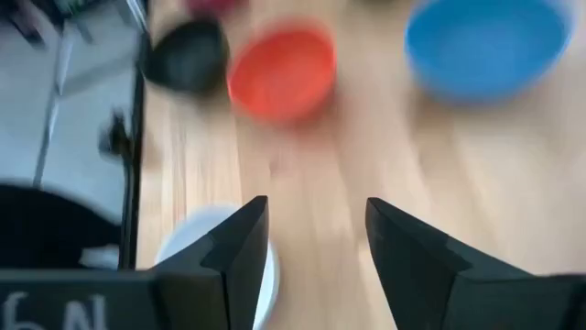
the white bowl at (x=208, y=216) offset left or right (inches) = 4.7 to the left
gripper translation to the light blue bowl at (x=485, y=45) (inches) = 8.6 to the right; 2.6 up; 10.9 forward
the white bowl at (x=208, y=216) up/down from approach axis (gripper frame) (inches) = 5.7 down
